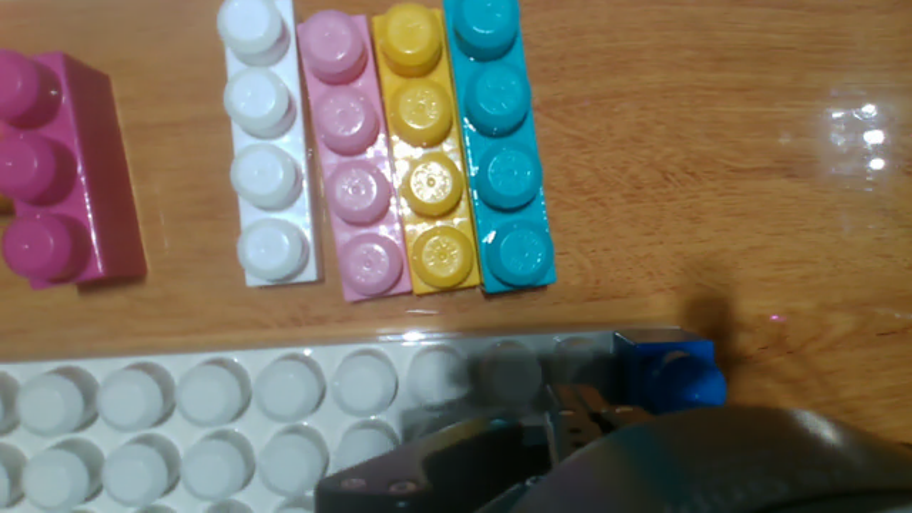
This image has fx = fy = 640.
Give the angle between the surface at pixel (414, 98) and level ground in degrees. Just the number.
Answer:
6
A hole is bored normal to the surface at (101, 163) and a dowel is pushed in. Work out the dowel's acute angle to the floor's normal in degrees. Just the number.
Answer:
88
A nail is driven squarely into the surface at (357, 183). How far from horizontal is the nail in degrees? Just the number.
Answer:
85
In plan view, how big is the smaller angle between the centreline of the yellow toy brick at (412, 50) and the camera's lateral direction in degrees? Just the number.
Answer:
82
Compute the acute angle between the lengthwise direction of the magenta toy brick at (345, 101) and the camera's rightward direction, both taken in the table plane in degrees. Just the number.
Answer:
80
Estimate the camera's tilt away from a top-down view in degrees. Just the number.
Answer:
2
